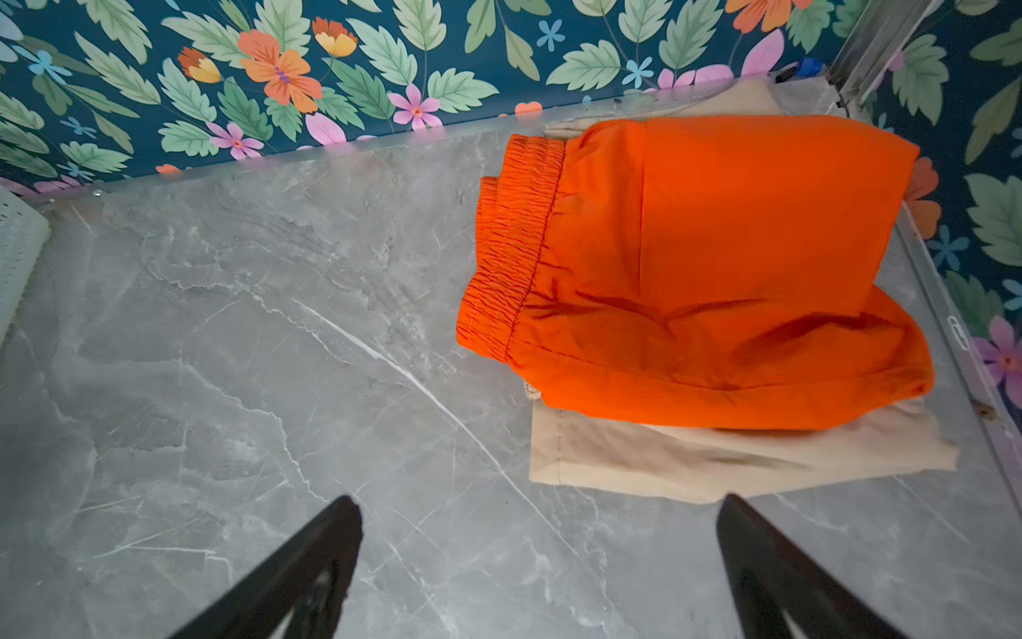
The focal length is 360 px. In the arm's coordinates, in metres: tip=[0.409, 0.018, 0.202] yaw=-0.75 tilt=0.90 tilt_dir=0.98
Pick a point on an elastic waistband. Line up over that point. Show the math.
Elastic waistband: at (514, 249)
Spot straight below the gripper: (577, 490)
Error right in the image ≈ -0.034 m
Error up in the image ≈ 0.157 m
Image right, in the arm's axes = (cos(yaw), sin(yaw)) = (cos(-0.75), sin(-0.75)) = (0.732, -0.682)
Image up, in the arm's axes = (-sin(yaw), cos(yaw)) = (0.682, 0.732)
Move = error right · image right + error up · image up = -0.034 · (0.732, -0.682) + 0.157 · (0.682, 0.732) = (0.082, 0.138) m
New position = tip + move = (0.409, 0.018) + (0.082, 0.138) = (0.491, 0.156) m
Length of the move = √(0.082² + 0.138²) = 0.161 m
Lined up before moving (within 0.02 m)? 0.161 ≥ 0.02, so no
